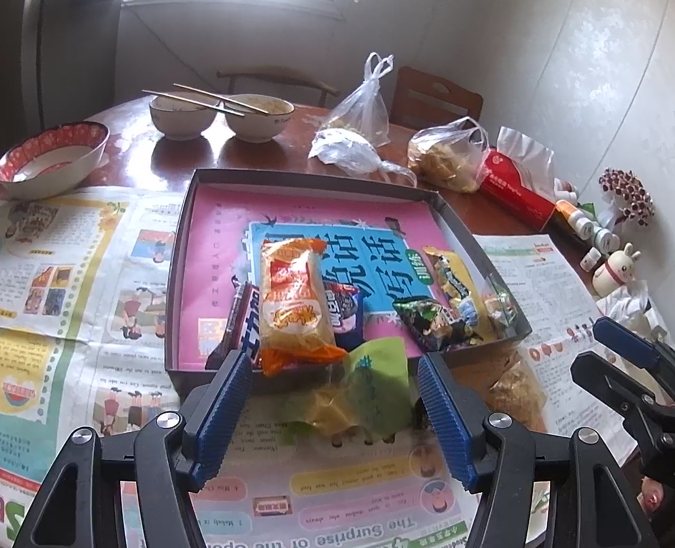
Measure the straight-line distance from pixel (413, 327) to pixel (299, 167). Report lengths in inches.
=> 11.6in
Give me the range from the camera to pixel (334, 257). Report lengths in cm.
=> 29.9cm
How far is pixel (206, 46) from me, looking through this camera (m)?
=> 0.930m
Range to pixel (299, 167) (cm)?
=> 43.8cm
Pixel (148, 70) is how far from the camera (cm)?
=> 91.0cm
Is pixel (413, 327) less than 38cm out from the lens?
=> Yes
